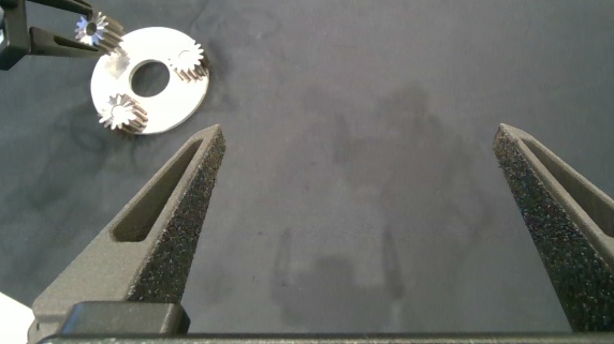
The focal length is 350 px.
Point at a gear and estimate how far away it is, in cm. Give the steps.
Pixel: (122, 114)
Opposite edges: (114, 129), (135, 100)
Size in pixels = √((135 − 114)² + (129 − 100)²) = 36 px
True size ≈ 4.0 cm
Depth = focal length × true size / size in pixels = 350 × 4.0 / 36 = 38.9 cm
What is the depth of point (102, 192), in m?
0.386
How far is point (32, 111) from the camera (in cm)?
41.3
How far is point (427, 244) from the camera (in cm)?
36.7
